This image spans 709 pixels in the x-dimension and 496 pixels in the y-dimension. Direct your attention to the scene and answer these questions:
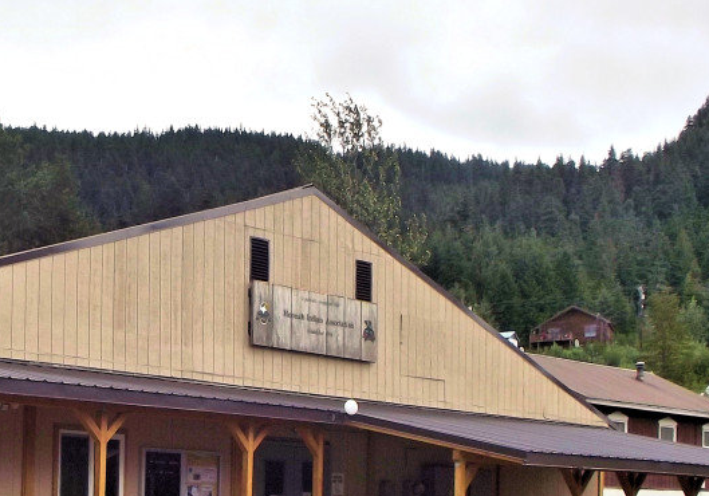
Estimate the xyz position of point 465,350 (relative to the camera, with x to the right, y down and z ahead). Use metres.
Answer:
(1.71, 1.60, 24.20)

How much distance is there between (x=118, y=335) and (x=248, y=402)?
2114 millimetres

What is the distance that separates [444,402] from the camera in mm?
23571

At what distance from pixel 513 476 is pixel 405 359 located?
314 centimetres

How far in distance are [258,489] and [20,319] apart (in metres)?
4.71

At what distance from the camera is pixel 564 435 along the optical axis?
2314 cm

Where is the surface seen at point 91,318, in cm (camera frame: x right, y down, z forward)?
(-315, 85, 1823)

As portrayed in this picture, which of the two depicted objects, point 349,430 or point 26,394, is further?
point 349,430

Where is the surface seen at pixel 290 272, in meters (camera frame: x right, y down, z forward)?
(-0.89, 0.34, 21.18)

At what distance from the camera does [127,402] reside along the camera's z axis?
51.9 ft

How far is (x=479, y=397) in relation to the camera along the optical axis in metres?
24.3

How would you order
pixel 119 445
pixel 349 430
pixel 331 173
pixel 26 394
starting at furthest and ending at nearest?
pixel 331 173 → pixel 349 430 → pixel 119 445 → pixel 26 394

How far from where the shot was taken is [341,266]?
72.3ft

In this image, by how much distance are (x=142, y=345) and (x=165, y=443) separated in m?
1.24

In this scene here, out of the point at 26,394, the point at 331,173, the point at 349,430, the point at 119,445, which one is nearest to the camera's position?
the point at 26,394

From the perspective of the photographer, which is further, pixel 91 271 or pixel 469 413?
pixel 469 413

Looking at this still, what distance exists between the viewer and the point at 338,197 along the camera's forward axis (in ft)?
155

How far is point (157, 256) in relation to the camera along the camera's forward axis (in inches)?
757

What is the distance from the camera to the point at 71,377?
17.3m

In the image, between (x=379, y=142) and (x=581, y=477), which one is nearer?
(x=581, y=477)

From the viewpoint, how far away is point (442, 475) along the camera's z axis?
23.3 m

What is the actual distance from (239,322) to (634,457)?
541 cm

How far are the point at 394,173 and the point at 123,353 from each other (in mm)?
33778
